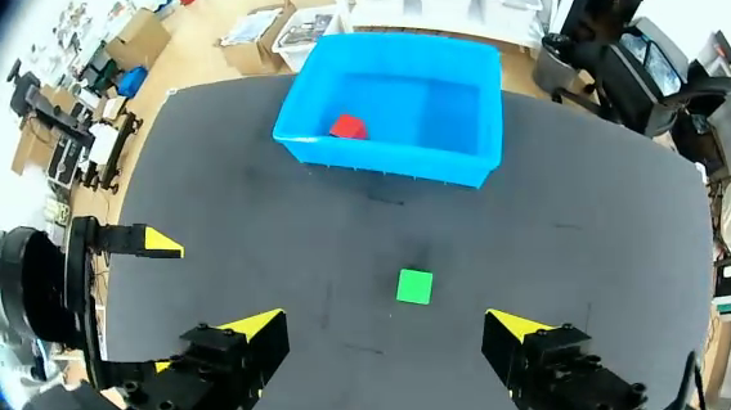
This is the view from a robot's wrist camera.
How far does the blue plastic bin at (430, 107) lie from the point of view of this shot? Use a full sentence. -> In this image, the depth of the blue plastic bin at (430, 107) is roughly 12.6 inches.
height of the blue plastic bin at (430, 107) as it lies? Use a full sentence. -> The blue plastic bin at (430, 107) rises 2.8 inches from the tabletop.
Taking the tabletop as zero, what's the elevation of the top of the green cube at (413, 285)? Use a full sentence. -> Measured up from the tabletop, the highest point of the green cube at (413, 285) is at 1.1 inches.
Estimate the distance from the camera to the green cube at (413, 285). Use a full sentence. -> The green cube at (413, 285) is at a depth of 9.5 inches.
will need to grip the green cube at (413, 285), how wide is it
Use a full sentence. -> A grasp on the green cube at (413, 285) requires a jaw opening of about 1.1 inches.
